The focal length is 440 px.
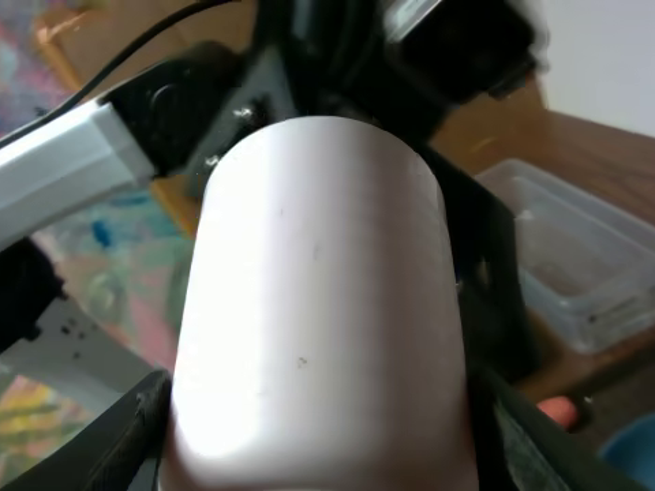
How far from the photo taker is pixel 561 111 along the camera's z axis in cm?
94.2

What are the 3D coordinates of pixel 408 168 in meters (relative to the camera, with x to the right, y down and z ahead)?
(0.019, -0.018, 0.104)

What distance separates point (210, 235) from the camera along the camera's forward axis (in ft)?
0.323

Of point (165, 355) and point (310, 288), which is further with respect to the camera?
point (165, 355)

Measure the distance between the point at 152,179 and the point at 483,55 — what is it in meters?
0.191

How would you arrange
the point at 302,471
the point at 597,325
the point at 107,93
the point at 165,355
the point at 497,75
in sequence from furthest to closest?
the point at 165,355 → the point at 597,325 → the point at 107,93 → the point at 497,75 → the point at 302,471

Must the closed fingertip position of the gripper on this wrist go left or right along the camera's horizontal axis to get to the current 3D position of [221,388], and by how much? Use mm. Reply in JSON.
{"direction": "left", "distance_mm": 17}

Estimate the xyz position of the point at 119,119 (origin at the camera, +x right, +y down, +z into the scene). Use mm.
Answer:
(-112, -68, 237)

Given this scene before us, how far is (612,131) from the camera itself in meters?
0.801

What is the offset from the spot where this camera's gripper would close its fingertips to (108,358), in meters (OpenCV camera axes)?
(-0.198, 0.068, 0.304)

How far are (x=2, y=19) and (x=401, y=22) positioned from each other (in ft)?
3.096

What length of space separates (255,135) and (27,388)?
1273 mm

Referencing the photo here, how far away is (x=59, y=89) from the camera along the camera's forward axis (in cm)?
85.3

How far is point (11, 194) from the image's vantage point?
26.7 centimetres

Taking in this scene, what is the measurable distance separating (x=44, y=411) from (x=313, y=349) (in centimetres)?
133.6

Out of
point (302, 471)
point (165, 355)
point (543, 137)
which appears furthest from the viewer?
point (165, 355)

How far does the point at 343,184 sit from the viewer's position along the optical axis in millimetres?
93

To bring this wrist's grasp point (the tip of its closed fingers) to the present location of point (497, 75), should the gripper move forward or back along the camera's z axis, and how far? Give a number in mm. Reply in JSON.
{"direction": "forward", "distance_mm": 74}

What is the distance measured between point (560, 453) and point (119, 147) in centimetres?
25.2

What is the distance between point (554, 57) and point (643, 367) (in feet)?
2.163

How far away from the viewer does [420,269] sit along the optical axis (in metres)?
0.089

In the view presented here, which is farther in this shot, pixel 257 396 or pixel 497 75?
pixel 497 75

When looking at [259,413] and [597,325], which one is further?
[597,325]

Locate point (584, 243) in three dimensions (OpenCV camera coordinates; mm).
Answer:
(354, -3, 608)

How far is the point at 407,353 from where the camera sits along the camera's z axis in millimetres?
78

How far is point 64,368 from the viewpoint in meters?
0.361

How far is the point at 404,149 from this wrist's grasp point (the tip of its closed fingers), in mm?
62
